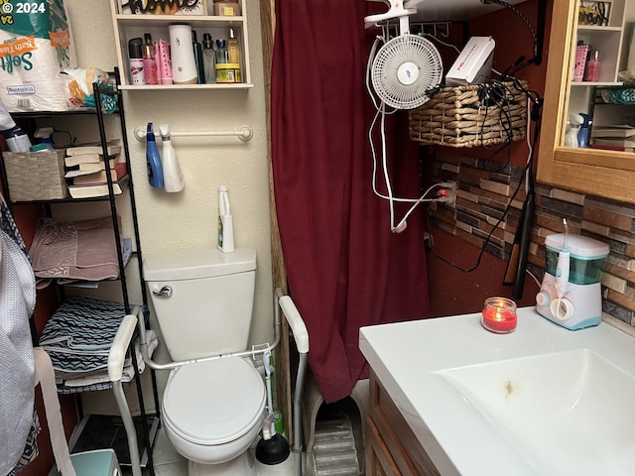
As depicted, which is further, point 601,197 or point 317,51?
point 317,51

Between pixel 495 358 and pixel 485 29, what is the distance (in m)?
1.01

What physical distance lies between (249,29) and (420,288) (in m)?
1.20

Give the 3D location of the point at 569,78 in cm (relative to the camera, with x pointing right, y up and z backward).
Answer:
(51, 32, -97)

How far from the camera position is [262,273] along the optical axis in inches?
83.0

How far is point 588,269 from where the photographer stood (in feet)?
3.67

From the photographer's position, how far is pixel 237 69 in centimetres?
174

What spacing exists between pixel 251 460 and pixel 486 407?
114cm

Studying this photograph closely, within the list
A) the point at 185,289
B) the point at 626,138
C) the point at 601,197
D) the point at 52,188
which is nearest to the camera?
the point at 626,138

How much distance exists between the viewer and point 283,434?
2018 millimetres

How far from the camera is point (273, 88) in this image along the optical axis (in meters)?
1.54

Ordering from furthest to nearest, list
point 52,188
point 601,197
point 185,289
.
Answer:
point 185,289
point 52,188
point 601,197

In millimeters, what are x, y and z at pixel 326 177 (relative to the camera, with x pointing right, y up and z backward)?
(32, 209, -1640)

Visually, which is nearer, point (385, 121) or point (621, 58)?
point (621, 58)

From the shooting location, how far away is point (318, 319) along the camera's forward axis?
1703 millimetres

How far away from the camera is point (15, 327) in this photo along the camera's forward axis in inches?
41.9

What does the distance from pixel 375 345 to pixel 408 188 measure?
83 centimetres

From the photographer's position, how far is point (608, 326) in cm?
114

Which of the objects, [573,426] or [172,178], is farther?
[172,178]

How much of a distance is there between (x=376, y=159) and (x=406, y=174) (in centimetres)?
15

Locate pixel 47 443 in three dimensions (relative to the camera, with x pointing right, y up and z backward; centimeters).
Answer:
(-94, -72, -166)

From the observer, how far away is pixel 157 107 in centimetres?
184

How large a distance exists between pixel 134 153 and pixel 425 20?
1169 millimetres
